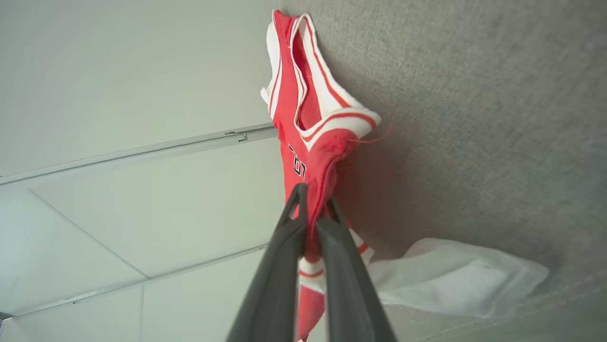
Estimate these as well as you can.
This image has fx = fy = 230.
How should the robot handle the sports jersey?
Pinch it firmly and lift slowly
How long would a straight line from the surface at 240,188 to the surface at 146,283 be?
Approximately 27.0 inches
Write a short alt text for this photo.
A robot gripper reaches a red and white sports jersey lying on a grey surface, with a white piece of fabric nearby.
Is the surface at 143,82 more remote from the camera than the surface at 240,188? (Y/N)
N
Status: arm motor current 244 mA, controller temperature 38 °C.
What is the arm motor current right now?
The arm motor current is 244 mA.
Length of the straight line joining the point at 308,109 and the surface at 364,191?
Approximately 3.2 inches
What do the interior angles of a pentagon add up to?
The interior angles of a pentagon add up to 540 degrees.
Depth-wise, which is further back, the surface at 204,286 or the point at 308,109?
The surface at 204,286
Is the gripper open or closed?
Closed or nearly closed, pinching fabric
